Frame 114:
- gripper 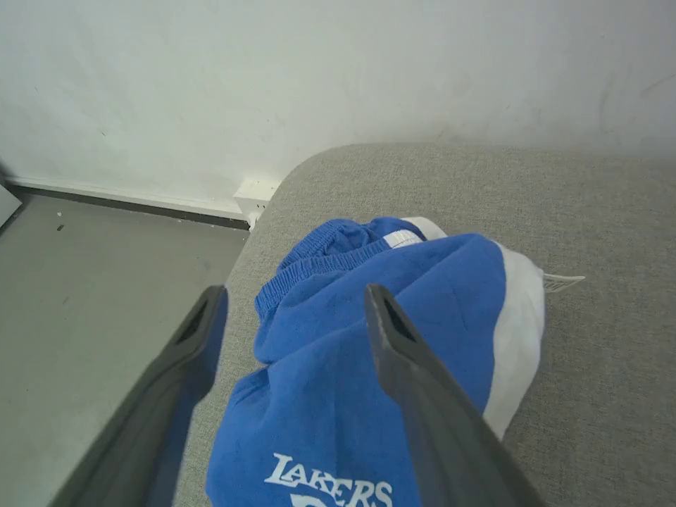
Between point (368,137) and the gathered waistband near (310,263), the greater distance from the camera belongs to point (368,137).
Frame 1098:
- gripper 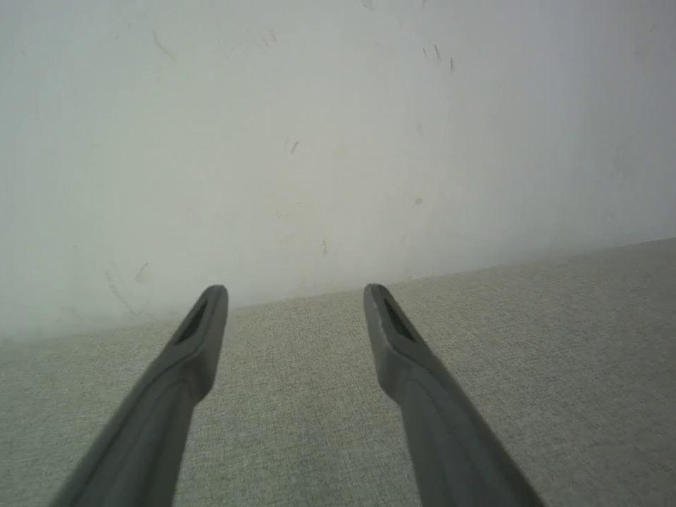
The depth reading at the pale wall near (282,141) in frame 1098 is 380 mm.
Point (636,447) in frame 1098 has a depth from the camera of 169 mm.
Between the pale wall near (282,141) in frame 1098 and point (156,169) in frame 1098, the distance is 142 mm.
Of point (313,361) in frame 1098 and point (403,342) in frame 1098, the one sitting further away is point (313,361) in frame 1098.
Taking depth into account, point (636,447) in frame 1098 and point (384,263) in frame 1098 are 340 mm apart.
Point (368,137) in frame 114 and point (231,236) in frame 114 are 497 mm apart.
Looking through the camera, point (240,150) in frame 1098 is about 373 mm away.
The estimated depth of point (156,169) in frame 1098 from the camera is 359 mm.
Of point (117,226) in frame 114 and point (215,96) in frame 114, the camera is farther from point (117,226) in frame 114.
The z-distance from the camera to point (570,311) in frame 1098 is 278 mm.
